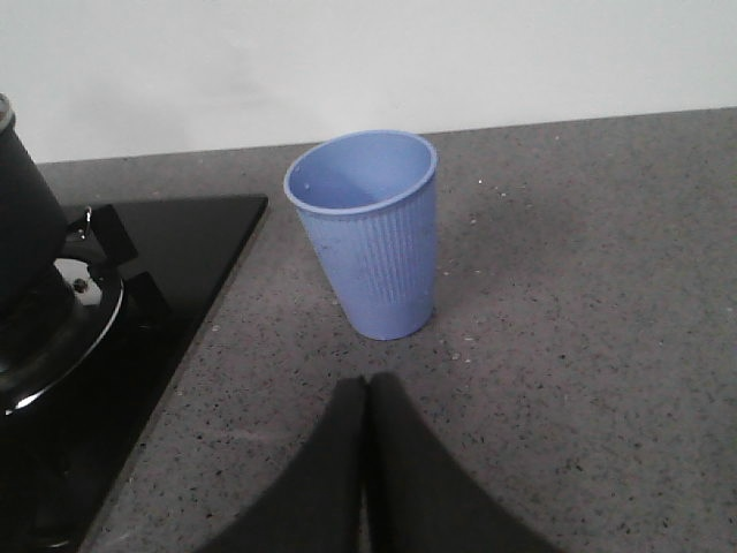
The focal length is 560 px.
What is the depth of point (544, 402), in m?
0.292
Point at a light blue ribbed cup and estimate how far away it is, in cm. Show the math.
Location: (362, 189)
Opposite edges: (359, 331), (361, 132)
Span in pixels = sqrt((361 - 359)^2 + (331 - 132)^2) = 199 px
Actual span ≈ 11.9 cm
Depth = focal length * actual span / span in pixels = 560 * 11.9 / 199 = 33.5 cm
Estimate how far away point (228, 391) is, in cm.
33.6
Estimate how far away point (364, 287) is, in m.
0.307
